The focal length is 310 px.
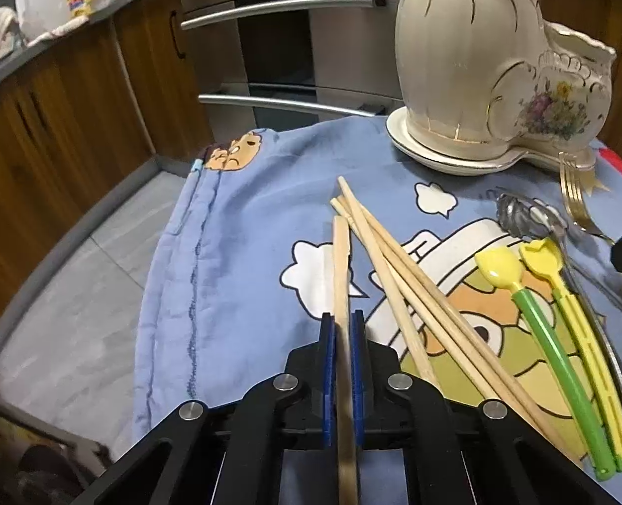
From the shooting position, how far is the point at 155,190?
3.734 ft

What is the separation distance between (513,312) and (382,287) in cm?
6.6

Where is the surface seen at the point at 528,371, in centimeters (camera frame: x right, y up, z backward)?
(9.3, -5.3, -10.1)

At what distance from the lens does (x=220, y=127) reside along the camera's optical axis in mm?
804

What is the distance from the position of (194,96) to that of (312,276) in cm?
83.8

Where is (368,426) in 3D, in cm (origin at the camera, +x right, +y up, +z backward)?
(1.3, -4.3, -6.5)

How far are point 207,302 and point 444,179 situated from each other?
0.165 meters

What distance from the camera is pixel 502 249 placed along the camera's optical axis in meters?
0.144

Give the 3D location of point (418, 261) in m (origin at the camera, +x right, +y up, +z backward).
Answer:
(0.054, -0.005, -0.149)

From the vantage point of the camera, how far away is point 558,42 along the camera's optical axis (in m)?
0.107

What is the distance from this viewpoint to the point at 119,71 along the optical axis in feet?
2.731

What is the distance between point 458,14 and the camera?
0.335ft

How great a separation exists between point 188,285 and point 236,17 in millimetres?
575

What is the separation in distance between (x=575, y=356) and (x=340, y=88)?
56.4cm

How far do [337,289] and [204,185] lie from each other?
124mm

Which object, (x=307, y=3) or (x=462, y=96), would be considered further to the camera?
(x=307, y=3)

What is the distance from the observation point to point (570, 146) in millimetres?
149

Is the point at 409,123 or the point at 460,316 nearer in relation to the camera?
the point at 460,316

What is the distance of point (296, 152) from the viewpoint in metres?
0.211

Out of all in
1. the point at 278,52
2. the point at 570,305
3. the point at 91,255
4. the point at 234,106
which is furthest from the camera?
the point at 91,255

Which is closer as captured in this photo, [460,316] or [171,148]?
[460,316]

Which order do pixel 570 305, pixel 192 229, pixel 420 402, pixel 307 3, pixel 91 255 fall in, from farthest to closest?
pixel 91 255
pixel 307 3
pixel 192 229
pixel 570 305
pixel 420 402

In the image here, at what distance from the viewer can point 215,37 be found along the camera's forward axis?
1.866 ft
